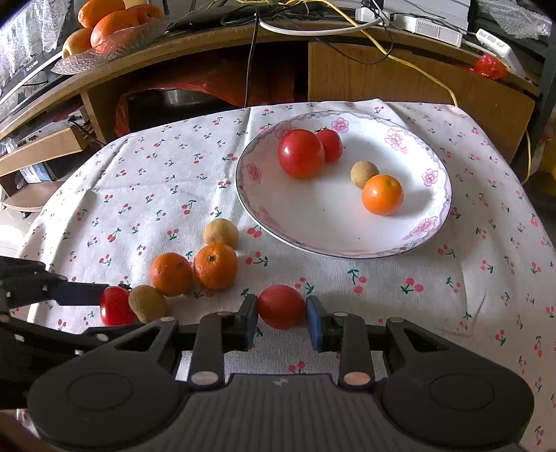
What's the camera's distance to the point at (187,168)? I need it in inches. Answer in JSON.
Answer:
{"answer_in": 10.6}
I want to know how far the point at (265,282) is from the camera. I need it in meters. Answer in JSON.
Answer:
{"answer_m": 0.183}
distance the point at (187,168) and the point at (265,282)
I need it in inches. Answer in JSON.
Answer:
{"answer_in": 6.7}
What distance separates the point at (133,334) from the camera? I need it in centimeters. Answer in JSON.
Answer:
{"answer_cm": 7.3}
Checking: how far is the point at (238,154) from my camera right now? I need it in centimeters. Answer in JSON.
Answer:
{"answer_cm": 27.4}
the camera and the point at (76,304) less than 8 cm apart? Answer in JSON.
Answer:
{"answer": false}
